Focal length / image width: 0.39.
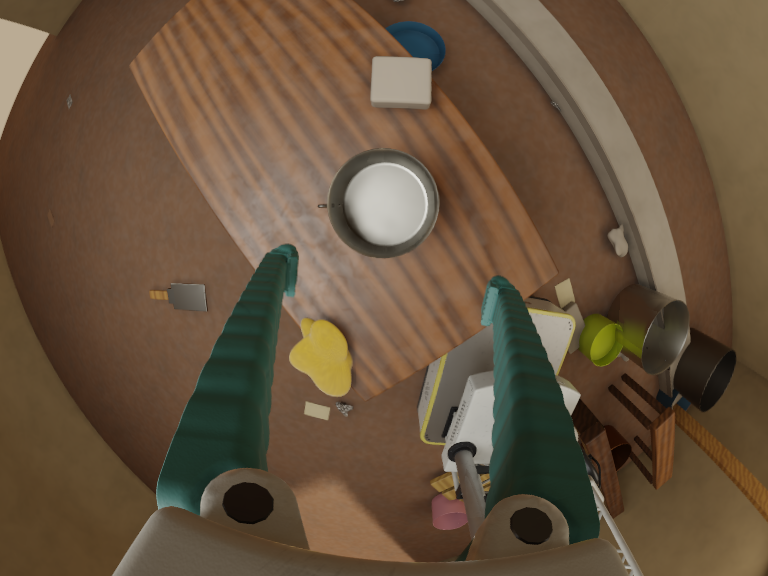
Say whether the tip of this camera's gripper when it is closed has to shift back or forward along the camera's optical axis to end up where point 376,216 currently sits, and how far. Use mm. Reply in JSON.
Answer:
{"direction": "forward", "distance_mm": 301}

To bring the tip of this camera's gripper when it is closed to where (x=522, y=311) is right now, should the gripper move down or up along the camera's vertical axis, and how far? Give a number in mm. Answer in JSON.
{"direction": "down", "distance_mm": 24}

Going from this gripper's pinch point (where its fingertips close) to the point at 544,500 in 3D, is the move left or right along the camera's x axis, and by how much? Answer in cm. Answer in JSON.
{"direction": "right", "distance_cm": 2.6}

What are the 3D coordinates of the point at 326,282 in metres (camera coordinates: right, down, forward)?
(-0.126, -0.012, 0.648)

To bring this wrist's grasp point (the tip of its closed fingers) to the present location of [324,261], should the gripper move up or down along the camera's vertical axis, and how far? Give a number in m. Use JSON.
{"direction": "up", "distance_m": 0.050}

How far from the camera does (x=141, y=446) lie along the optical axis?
168.0 cm

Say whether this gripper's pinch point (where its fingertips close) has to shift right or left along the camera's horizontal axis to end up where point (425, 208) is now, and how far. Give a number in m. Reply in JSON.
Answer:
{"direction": "right", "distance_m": 0.077}

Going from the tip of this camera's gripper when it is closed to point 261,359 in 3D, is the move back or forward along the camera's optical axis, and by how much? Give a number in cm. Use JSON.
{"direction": "back", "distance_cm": 20.5}

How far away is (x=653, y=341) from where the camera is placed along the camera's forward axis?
117.6 centimetres

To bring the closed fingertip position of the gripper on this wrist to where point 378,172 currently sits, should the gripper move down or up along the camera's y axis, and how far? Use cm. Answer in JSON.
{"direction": "up", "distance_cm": 22.8}

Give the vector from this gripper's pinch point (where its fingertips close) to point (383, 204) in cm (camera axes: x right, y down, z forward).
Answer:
(-0.9, -16.4, 29.4)

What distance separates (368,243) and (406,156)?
0.692 ft

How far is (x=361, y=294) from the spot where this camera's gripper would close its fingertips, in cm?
35.5

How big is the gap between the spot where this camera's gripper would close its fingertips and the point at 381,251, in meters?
0.25

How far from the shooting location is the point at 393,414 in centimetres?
143.4

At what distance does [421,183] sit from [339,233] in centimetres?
21.4

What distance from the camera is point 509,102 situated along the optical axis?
3.418 ft

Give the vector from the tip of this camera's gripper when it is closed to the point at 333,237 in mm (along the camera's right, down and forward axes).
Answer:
(-115, -100, 320)

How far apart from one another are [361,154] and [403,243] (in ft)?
0.68

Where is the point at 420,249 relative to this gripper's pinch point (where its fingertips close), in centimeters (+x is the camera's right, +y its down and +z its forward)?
(6.9, -7.4, 32.1)
